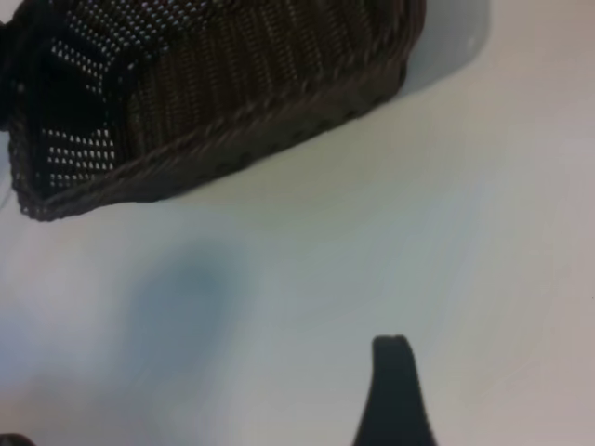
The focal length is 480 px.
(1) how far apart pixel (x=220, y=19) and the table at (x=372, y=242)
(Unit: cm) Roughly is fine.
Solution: 30
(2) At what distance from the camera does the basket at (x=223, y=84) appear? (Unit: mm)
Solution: 476
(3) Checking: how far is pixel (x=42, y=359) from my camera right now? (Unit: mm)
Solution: 470
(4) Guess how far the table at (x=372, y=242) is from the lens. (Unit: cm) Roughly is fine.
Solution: 36
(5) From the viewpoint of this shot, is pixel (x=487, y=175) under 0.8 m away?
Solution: yes
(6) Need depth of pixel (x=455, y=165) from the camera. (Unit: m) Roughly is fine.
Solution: 0.36
